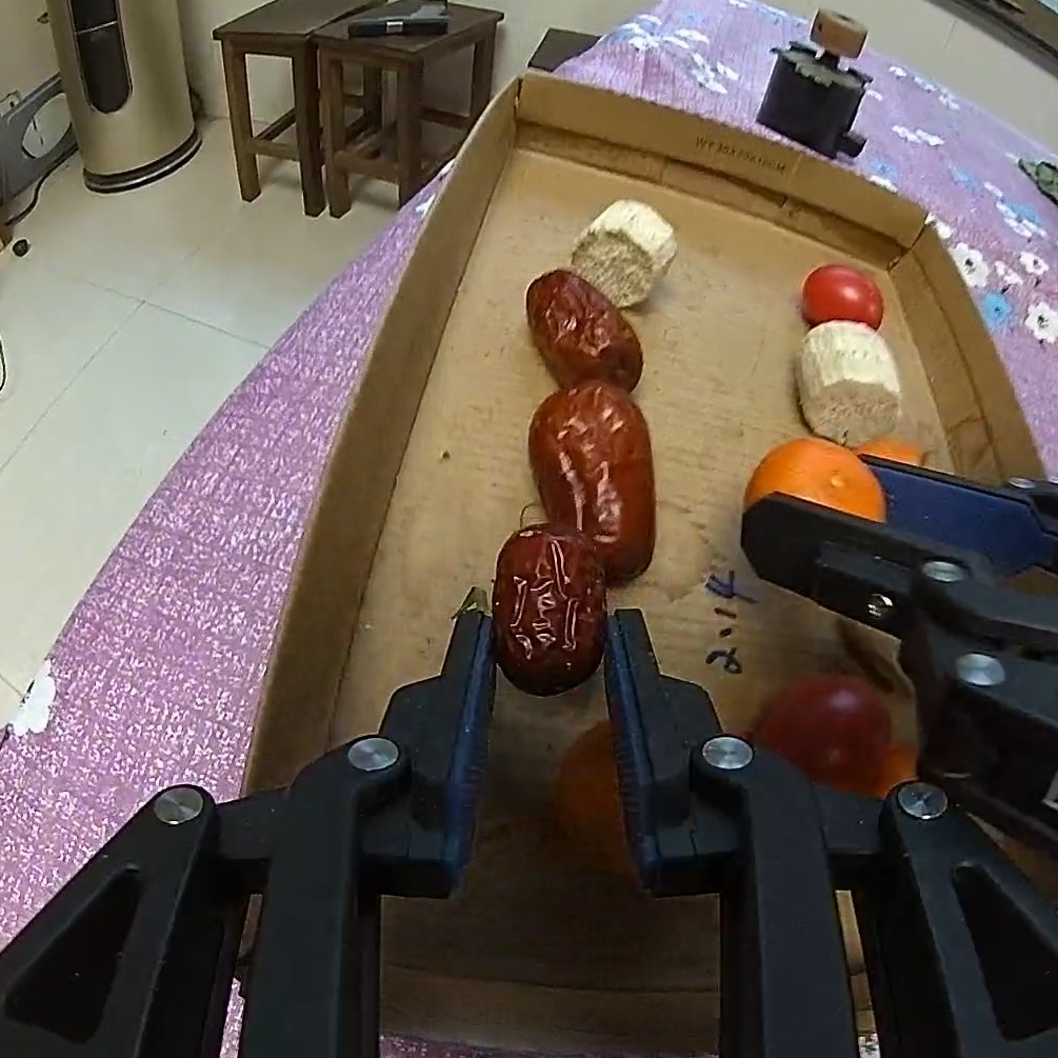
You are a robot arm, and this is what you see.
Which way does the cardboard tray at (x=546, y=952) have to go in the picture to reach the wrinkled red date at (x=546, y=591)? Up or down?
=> Up.
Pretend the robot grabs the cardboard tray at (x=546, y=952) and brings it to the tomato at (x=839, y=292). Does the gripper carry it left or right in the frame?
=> Right.
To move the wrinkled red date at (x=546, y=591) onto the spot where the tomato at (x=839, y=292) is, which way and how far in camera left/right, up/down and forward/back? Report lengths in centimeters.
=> Right: 10.8 centimeters; up: 8.6 centimeters; forward: 10.2 centimeters.
